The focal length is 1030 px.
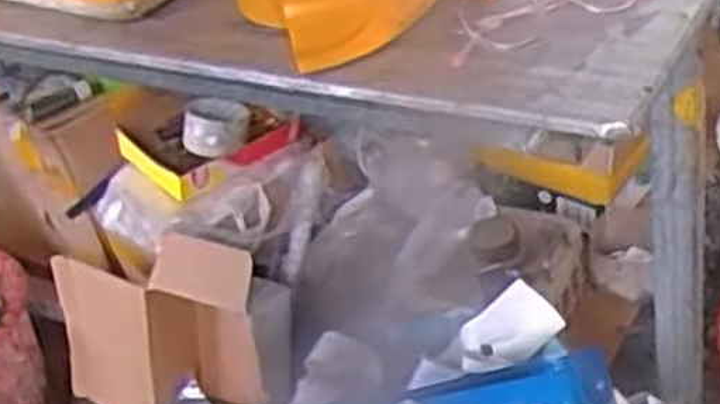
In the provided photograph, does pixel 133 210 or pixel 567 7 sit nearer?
pixel 567 7

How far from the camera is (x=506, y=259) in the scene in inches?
48.08

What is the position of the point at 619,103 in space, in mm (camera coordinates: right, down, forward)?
(134, -51, 523)

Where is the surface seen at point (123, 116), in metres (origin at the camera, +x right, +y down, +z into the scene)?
(-0.300, -0.111, 1.398)

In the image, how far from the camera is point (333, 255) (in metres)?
1.359

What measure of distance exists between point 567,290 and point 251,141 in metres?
0.467

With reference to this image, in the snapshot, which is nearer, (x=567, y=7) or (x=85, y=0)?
(x=567, y=7)

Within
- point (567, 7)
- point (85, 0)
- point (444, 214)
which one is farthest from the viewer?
point (444, 214)

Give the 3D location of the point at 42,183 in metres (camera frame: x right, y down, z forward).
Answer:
(-0.406, -0.023, 1.423)

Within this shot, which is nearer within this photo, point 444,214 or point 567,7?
point 567,7

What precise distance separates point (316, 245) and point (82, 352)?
1.095 ft

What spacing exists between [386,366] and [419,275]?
1.050ft

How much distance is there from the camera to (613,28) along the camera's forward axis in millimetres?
586

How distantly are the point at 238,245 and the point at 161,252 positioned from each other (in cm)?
9.1

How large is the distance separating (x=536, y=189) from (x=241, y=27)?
2.649 feet

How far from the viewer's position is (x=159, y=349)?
52.24 inches

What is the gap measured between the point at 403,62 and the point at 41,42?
0.267 m

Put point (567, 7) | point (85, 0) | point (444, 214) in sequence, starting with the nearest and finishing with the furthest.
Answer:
point (567, 7) → point (85, 0) → point (444, 214)

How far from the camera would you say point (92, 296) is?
134.8 cm

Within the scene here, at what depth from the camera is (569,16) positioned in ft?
1.972

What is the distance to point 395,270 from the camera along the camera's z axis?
51.47 inches

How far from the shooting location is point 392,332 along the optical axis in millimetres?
1014

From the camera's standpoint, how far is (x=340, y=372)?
3.180 feet
